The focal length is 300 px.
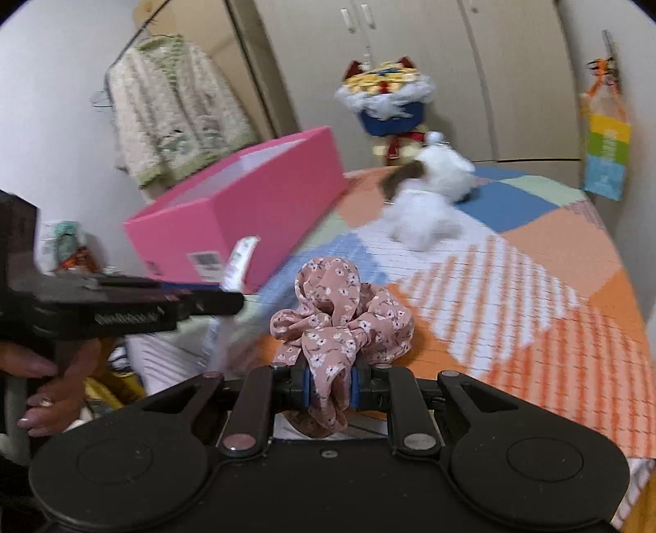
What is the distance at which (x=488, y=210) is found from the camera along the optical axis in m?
0.312

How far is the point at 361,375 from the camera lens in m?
0.102

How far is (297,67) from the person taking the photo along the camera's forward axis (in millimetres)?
911

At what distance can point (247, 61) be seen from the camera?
0.751 meters

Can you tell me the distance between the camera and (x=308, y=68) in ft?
2.962

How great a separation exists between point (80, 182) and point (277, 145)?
135.3cm

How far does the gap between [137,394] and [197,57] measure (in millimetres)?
1501

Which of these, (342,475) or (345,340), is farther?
(345,340)

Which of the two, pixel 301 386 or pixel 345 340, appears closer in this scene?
pixel 301 386

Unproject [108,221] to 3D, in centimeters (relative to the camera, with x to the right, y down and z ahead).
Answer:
(-115.8, -34.0, 128.2)

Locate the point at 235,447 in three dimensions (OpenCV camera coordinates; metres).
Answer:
(-0.019, 0.033, 0.054)

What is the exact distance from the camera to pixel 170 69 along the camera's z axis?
2.845ft

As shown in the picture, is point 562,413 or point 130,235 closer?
point 562,413

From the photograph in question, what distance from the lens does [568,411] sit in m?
0.115

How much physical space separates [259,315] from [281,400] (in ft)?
0.603

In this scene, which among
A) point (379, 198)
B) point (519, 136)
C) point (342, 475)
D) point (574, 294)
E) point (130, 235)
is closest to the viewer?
point (342, 475)

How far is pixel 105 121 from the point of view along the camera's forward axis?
114.1 centimetres

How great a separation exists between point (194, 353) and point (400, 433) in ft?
0.774

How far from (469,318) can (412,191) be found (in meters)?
0.154

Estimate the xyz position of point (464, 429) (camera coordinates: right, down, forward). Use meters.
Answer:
(0.032, 0.034, 0.061)

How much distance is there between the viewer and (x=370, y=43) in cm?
78.0

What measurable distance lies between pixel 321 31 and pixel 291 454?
118.1cm

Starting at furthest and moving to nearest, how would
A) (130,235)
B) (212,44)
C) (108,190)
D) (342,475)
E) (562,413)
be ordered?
(108,190)
(212,44)
(130,235)
(562,413)
(342,475)
